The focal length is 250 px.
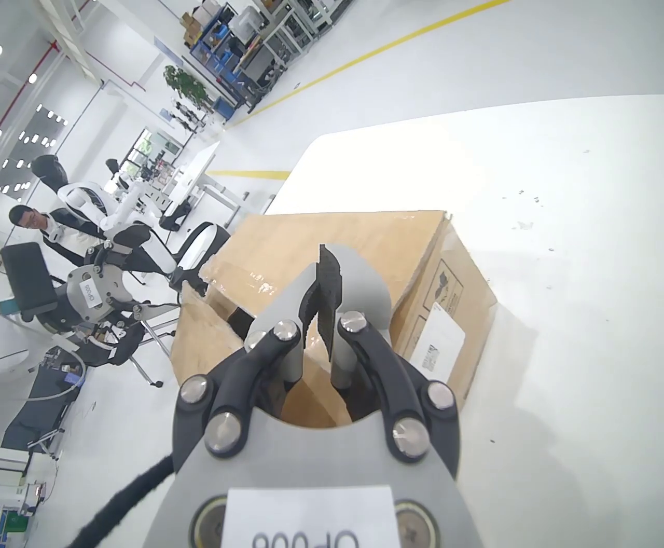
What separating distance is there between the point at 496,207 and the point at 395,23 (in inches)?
116.24

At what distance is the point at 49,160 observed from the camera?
1566 mm

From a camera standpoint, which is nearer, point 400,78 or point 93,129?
point 400,78

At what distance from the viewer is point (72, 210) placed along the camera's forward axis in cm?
165.0

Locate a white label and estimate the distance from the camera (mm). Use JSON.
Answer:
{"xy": [441, 342], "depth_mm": 170}

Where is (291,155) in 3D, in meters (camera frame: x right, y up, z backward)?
(-0.295, 1.059, -2.421)

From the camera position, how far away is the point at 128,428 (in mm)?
2185

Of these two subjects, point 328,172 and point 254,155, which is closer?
point 328,172

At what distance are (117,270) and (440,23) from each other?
2509 millimetres

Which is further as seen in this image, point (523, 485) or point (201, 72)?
point (201, 72)

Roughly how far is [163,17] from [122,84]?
1.941m

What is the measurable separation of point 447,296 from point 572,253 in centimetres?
16.7

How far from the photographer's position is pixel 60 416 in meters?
3.673

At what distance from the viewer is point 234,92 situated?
5.275 metres

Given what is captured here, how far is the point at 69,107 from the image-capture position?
5.130 m

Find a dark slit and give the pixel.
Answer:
(238, 318)

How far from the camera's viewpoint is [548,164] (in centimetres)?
26.8

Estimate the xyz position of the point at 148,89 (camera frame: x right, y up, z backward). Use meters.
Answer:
(-4.174, 4.228, -5.721)

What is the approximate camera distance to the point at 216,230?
214.2 cm
